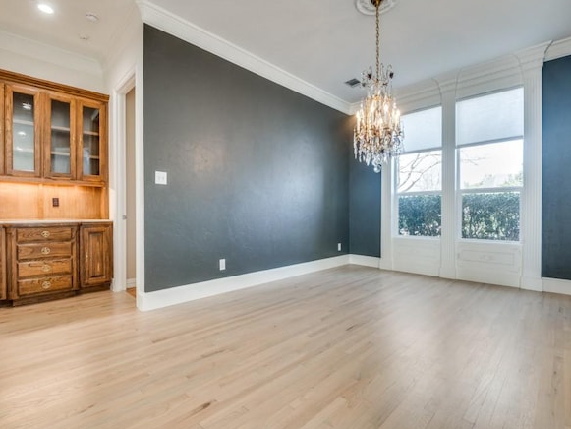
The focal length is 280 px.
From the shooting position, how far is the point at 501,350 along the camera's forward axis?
6.73ft

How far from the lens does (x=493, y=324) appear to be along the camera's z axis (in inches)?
101

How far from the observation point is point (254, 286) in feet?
12.3

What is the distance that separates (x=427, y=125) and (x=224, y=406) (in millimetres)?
4909

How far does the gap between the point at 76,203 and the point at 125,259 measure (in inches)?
40.9

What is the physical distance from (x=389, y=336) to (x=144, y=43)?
3.53 meters

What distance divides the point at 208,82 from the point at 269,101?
1001 mm

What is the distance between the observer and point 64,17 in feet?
9.64

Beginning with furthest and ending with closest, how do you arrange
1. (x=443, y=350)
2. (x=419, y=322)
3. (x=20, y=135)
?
(x=20, y=135) → (x=419, y=322) → (x=443, y=350)

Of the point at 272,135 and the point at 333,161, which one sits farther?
the point at 333,161

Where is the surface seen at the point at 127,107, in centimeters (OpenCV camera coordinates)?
(-224, -150, 402)

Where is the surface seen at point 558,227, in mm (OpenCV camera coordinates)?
(3407, 168, 3588)

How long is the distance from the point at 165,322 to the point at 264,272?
1.66 metres

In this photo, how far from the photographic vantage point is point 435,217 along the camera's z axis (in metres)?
4.62

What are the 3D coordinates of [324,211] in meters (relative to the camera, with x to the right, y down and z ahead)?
(0.69, -0.06, 5.04)

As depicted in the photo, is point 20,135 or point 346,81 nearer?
point 20,135

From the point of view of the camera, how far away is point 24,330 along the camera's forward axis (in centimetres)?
233

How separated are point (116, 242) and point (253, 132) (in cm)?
225

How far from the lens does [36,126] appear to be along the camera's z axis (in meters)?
3.22

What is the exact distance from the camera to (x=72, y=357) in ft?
6.22

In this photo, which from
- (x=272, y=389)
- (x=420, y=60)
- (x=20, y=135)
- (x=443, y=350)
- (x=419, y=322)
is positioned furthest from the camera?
(x=420, y=60)

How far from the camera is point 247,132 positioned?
3.76m
